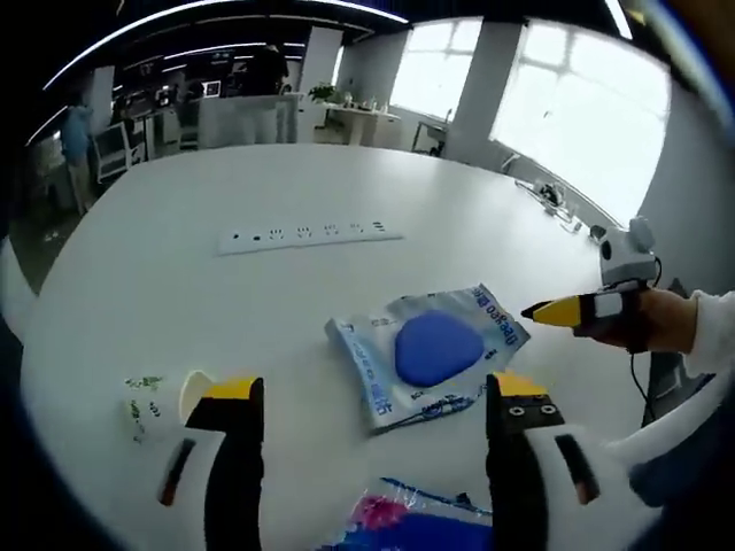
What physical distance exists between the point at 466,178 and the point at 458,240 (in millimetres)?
558

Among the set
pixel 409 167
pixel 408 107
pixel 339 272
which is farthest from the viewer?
pixel 408 107

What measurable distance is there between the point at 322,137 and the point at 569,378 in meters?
4.858

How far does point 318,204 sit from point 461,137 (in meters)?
1.309

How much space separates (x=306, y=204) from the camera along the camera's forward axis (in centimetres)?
41.1

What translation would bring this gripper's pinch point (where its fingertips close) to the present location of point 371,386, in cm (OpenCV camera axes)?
(0.0, 4.1, 5.6)

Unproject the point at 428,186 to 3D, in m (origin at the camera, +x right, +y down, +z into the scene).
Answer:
(0.153, -0.243, 0.640)

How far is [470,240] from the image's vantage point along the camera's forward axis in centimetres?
44.8

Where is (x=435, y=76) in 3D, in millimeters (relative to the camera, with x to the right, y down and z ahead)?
(892, -2862, 2578)

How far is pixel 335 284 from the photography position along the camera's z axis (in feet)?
0.932

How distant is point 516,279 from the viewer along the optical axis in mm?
384

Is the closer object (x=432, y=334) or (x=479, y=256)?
(x=432, y=334)

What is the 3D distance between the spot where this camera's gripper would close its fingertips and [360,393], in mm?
87

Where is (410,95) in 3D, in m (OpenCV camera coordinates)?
(0.583, -2.869, 3.130)

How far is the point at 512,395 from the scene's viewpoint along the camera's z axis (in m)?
0.079

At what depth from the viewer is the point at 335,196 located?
0.457 meters

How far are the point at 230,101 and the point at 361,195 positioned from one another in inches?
31.06

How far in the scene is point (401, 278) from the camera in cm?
31.8

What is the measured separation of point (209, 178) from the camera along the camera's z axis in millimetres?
438

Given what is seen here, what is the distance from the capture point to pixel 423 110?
300.4 cm

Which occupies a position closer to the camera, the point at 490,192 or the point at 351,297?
the point at 351,297

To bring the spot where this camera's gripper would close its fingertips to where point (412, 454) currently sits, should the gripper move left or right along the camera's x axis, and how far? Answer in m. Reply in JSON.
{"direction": "right", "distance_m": 0.034}

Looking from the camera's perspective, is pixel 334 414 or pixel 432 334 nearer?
pixel 334 414

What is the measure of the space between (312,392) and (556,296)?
459 mm

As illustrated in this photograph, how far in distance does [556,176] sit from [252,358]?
2476 millimetres

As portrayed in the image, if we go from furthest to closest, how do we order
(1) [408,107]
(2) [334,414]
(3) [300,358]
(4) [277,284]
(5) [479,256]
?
(1) [408,107] > (5) [479,256] > (4) [277,284] > (3) [300,358] > (2) [334,414]

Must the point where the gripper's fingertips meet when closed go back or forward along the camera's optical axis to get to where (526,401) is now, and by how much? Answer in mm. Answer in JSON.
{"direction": "back", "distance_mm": 51}
